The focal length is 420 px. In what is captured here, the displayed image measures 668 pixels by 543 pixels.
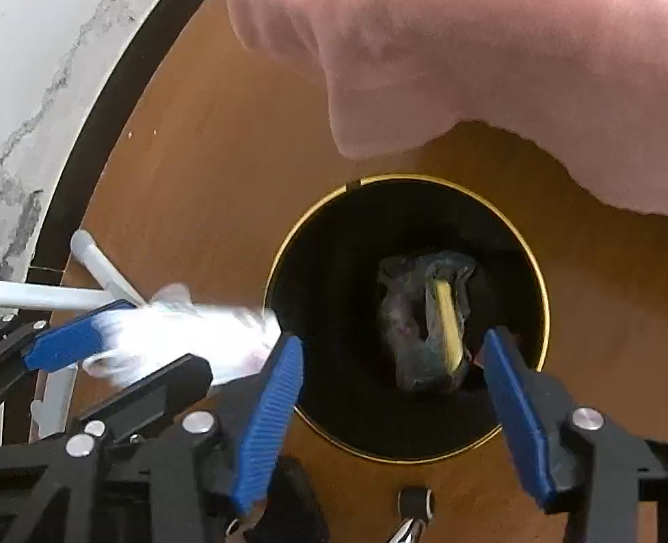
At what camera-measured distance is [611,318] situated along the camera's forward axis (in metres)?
0.448

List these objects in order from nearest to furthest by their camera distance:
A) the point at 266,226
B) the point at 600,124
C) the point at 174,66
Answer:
the point at 600,124
the point at 266,226
the point at 174,66

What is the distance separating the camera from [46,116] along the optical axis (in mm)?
662

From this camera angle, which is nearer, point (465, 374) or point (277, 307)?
point (277, 307)

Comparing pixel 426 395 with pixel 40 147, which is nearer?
pixel 426 395

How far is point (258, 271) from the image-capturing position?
63.8 centimetres

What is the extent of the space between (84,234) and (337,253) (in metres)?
0.672

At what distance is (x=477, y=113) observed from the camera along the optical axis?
0.286 m

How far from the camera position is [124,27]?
0.690 meters

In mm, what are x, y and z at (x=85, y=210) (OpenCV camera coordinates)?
(-571, -122, 824)

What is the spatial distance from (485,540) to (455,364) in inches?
11.43

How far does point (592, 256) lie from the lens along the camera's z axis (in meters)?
0.464

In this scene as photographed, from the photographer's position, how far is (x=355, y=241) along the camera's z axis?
430mm

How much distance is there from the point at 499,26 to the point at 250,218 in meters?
0.538

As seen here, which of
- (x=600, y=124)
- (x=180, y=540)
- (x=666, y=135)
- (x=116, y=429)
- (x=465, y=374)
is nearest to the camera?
(x=180, y=540)

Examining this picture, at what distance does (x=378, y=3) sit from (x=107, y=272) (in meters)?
0.755

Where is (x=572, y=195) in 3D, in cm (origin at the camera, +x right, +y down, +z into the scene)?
(31.0, -9.6, 47.8)

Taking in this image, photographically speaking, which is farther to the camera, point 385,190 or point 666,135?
point 385,190

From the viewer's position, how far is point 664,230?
1.386 ft

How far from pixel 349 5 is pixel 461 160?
0.387 m

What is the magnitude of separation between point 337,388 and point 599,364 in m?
0.335

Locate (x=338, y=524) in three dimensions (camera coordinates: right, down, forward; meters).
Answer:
(-0.007, 0.393, 0.567)

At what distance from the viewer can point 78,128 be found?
740 millimetres
